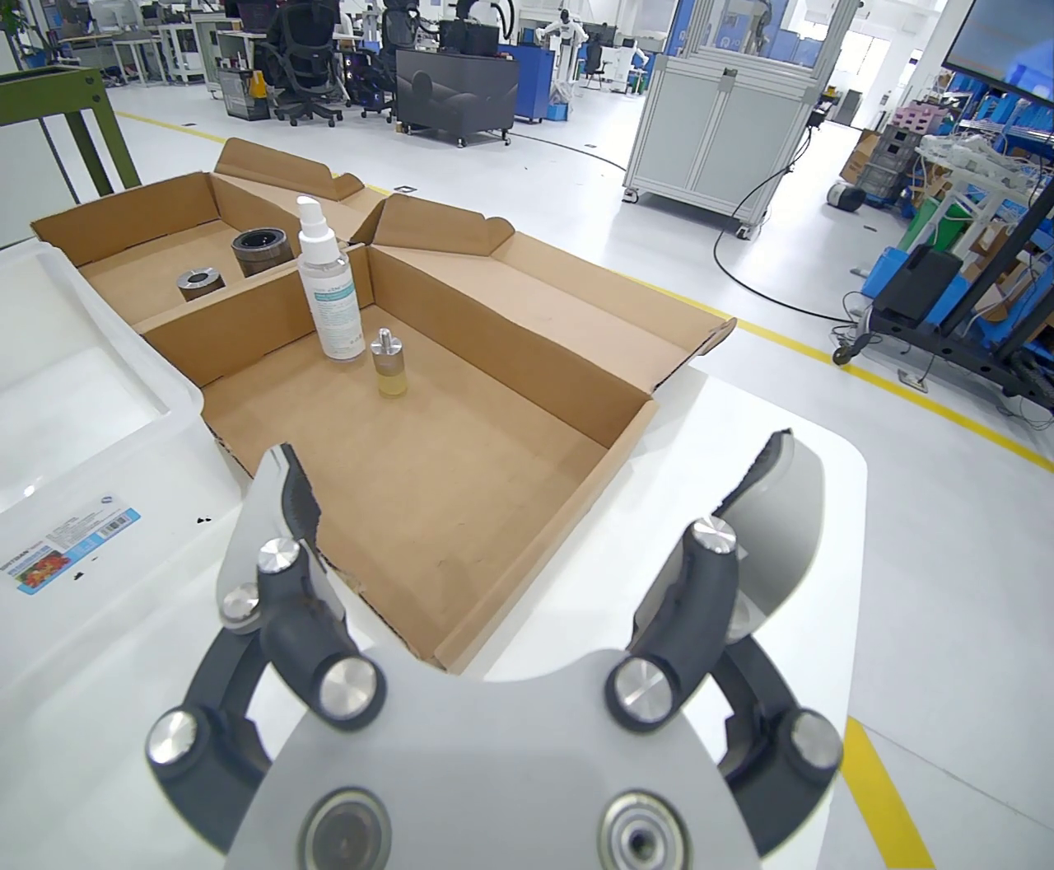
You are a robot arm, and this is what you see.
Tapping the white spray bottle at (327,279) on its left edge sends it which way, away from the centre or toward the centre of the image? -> toward the centre
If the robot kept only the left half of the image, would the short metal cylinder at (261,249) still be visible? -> yes
